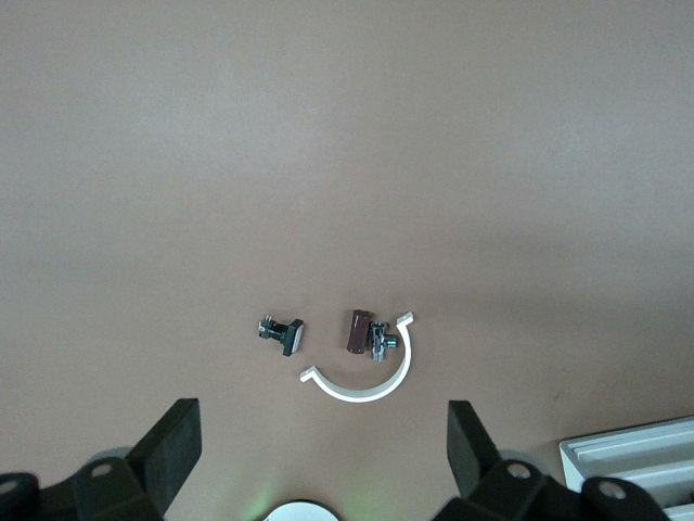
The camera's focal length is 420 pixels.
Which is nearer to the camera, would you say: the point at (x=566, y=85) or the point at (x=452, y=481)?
the point at (x=566, y=85)
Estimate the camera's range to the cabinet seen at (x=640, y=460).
639mm
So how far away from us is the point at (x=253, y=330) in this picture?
657mm
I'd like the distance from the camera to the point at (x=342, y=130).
588mm
